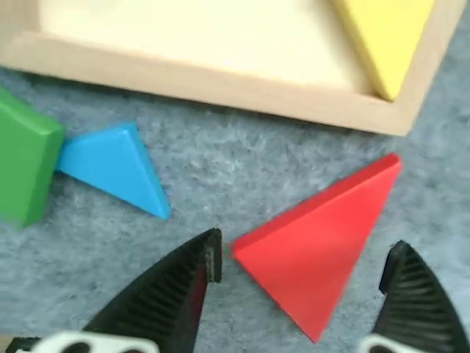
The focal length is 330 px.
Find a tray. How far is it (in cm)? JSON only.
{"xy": [220, 84], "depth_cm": 9.3}
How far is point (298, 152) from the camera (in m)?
0.114
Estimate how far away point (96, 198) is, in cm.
11.8
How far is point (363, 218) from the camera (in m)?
0.115
